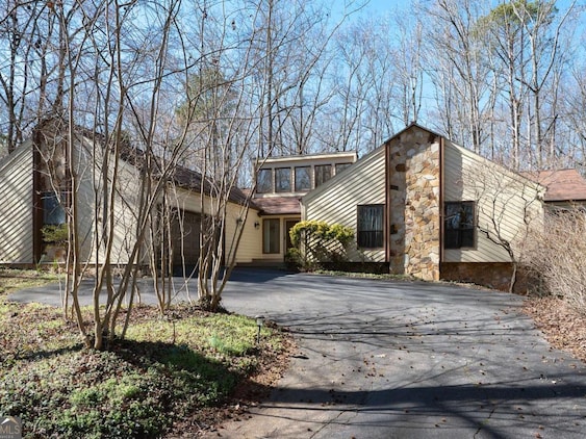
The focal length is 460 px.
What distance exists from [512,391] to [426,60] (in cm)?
2462

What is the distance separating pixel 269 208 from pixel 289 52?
1298cm

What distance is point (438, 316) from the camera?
8.30 m

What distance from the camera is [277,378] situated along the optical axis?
206 inches

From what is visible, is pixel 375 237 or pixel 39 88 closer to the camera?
pixel 39 88

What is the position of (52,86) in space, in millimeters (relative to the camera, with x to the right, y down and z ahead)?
(-3669, -2026, 6991)

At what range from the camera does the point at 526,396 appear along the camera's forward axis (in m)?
4.62

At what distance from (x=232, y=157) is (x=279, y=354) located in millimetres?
4857

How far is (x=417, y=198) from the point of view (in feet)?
52.5

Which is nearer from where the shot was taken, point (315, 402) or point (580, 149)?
point (315, 402)

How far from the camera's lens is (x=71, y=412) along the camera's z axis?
3.61 m

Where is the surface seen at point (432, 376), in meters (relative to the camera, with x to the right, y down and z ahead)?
(1.57, 1.76, 5.18)

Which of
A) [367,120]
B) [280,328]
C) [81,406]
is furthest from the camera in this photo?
[367,120]

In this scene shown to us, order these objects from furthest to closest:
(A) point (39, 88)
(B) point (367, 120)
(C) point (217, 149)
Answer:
(B) point (367, 120), (C) point (217, 149), (A) point (39, 88)

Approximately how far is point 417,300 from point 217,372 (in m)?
6.37

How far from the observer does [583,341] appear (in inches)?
254

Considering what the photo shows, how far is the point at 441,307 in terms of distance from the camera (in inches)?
364

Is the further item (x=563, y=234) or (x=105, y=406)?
(x=563, y=234)

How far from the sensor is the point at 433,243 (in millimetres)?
15609

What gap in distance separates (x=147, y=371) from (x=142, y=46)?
3.80 metres

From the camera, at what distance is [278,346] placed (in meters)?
6.15

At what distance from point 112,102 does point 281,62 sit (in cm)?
278

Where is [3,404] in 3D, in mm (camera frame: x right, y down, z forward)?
(-2274, 1452, 3597)
